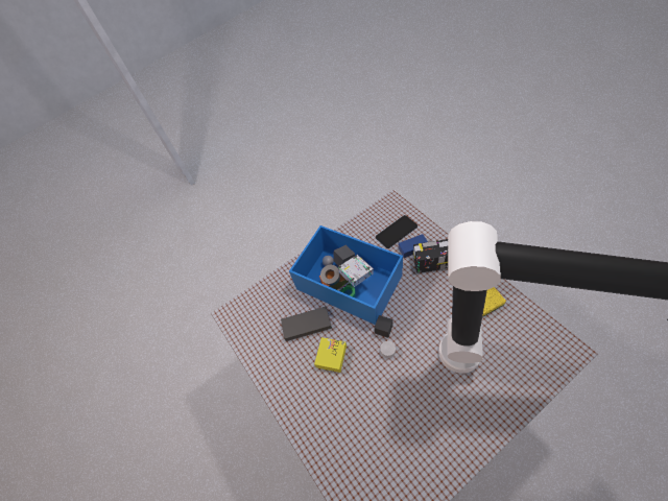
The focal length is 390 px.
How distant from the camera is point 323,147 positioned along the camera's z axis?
277.6cm

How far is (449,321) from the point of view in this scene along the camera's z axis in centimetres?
107.4

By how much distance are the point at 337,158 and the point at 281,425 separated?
1964 millimetres

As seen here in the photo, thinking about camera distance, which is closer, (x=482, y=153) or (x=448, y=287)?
(x=448, y=287)

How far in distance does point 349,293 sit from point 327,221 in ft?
3.760

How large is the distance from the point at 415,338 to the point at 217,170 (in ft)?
6.881

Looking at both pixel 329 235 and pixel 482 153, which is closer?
pixel 329 235

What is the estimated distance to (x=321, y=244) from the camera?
1.378 m

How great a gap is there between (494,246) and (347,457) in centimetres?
68.9

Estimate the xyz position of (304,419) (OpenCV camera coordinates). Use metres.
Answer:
(-0.083, 0.472, 1.097)

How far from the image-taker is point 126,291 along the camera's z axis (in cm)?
229.2

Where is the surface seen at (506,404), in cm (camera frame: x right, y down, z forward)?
(46.4, 41.3, 105.2)

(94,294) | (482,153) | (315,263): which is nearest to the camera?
(315,263)

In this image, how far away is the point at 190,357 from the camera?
2.008 meters

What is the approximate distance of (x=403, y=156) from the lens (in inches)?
103.41

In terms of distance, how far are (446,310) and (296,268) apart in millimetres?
489

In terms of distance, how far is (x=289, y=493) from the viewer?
1.615 meters

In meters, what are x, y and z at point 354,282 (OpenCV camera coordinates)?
(0.062, 0.097, 1.191)

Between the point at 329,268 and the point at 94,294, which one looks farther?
the point at 94,294

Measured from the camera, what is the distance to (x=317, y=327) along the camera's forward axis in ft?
4.008

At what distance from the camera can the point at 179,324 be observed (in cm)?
212.6

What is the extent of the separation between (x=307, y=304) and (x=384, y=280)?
26.9 cm

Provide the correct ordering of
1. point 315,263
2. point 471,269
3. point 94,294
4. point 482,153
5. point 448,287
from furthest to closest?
point 482,153, point 94,294, point 315,263, point 448,287, point 471,269
